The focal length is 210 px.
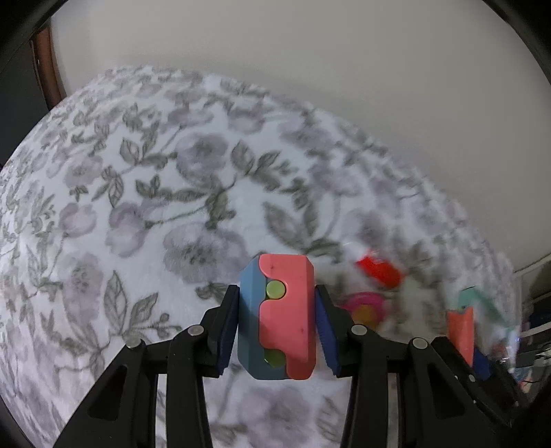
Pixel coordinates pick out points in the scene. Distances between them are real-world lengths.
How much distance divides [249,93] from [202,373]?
0.359 m

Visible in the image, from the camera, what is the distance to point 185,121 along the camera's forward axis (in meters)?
0.236

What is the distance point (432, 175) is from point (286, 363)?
0.400 meters

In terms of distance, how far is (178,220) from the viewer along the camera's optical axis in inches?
7.10

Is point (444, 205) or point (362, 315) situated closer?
point (362, 315)

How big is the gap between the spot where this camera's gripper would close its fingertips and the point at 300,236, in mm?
80

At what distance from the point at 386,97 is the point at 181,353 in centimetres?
38.5

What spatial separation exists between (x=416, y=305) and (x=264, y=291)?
193 mm

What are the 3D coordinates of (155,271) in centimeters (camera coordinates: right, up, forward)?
(-10.1, -2.9, 15.8)

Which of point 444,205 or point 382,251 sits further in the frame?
point 444,205

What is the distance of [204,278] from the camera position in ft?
0.542

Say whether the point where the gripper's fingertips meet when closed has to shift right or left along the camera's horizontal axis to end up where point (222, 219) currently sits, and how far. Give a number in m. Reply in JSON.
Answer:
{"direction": "left", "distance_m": 0.047}

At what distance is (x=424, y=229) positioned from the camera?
24.1cm

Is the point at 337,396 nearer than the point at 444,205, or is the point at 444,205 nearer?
the point at 337,396

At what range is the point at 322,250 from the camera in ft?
0.645

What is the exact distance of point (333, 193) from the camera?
22.7 cm

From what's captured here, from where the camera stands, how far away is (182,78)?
0.936ft

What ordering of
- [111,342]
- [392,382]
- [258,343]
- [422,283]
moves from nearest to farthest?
[258,343] < [111,342] < [392,382] < [422,283]

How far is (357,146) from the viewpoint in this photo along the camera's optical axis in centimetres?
27.5

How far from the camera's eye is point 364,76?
238mm

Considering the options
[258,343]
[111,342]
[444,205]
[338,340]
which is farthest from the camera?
[444,205]

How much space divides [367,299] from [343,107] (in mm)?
306

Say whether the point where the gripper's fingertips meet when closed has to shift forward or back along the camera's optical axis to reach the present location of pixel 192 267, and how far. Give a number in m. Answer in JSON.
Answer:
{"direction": "forward", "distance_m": 0.036}

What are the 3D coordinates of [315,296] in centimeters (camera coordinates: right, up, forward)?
(2.2, -3.3, 11.1)

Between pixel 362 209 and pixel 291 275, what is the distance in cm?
15.7

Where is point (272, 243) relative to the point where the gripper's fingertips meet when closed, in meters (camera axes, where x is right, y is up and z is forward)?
(-0.002, 0.029, 0.059)

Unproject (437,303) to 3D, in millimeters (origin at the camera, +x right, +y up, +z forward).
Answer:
(206, -84, 199)
